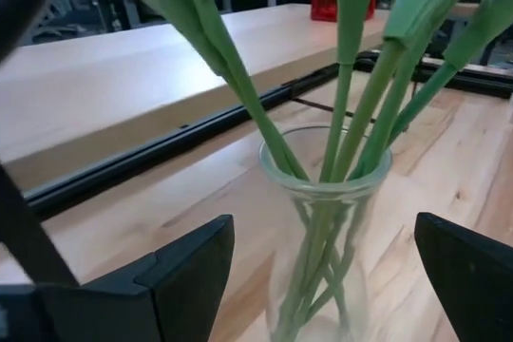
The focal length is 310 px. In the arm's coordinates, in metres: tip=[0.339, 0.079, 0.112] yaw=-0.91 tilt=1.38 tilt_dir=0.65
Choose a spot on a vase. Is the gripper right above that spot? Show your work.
Vase: at (320, 237)
Spot straight below the gripper: (327, 227)
Gap right in the picture ≈ -0.002 m
Gap up in the picture ≈ 0.003 m
Picture right, in the arm's axes = (cos(yaw), sin(yaw)) = (cos(-0.91), sin(-0.91)) = (0.614, -0.790)
Picture up, in the arm's axes = (-sin(yaw), cos(yaw)) = (0.790, 0.614)
Move = gap right · picture right + gap up · picture up = -0.002 · (0.614, -0.790) + 0.003 · (0.790, 0.614) = (0.001, 0.003) m
Target = tip + move = (0.339, 0.079) + (0.001, 0.003) = (0.340, 0.082) m
Length of the move = √(0.001² + 0.003²) = 0.003 m
Lined up (within 0.02 m)? 0.003 < 0.02, so yes
